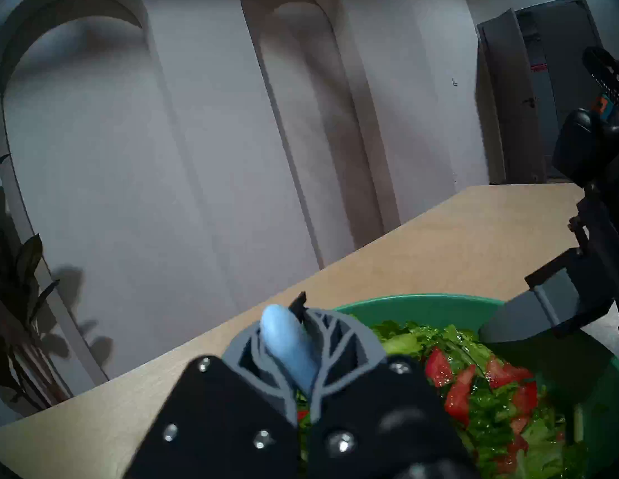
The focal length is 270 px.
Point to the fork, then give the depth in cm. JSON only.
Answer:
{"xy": [286, 349], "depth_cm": 9.5}

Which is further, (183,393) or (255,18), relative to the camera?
(255,18)

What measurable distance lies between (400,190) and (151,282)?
1772 mm

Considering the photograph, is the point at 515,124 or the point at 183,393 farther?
the point at 515,124

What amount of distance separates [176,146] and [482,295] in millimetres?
1475

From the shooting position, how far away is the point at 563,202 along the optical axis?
0.471 m

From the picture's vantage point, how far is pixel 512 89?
2.996m

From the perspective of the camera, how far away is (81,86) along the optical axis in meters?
1.061

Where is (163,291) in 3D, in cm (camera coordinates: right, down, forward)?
(-76.5, 27.5, 136.8)

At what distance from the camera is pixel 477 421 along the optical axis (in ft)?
0.409

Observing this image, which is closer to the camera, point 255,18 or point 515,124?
point 255,18

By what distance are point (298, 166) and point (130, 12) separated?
1.295m

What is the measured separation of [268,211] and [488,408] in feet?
4.602

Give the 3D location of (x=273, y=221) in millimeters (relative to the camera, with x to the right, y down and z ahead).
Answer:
(-202, -101, 1489)

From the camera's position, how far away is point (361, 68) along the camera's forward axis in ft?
5.858

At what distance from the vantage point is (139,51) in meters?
1.182

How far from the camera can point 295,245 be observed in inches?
62.34

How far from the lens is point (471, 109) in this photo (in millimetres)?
3059
